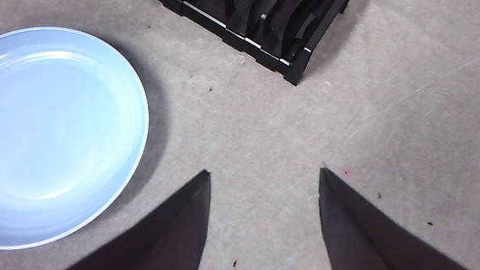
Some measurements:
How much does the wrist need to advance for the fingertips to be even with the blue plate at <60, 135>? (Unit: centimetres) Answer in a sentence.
The fingertips would draw even with the blue plate at <60, 135> after a forward move of 21.0 centimetres.
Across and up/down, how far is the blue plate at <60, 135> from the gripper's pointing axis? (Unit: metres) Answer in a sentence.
It's 0.189 metres left and 0.093 metres down in the gripper's frame.
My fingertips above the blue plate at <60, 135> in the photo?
No.
